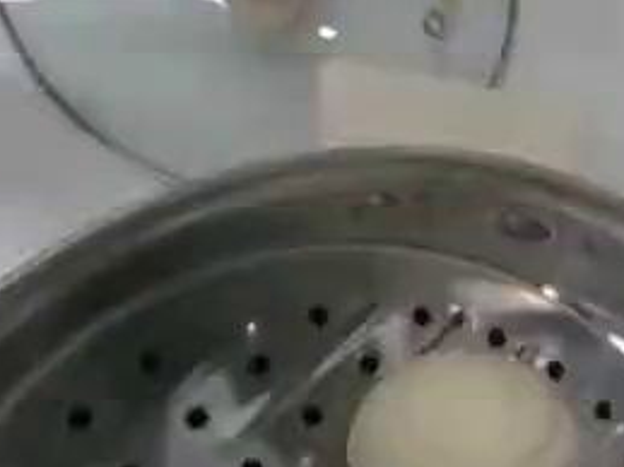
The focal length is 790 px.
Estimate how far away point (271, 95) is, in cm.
42.2
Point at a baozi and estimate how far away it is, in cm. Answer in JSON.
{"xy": [456, 458], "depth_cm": 20.5}
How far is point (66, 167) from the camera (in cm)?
38.8
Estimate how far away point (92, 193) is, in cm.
38.8
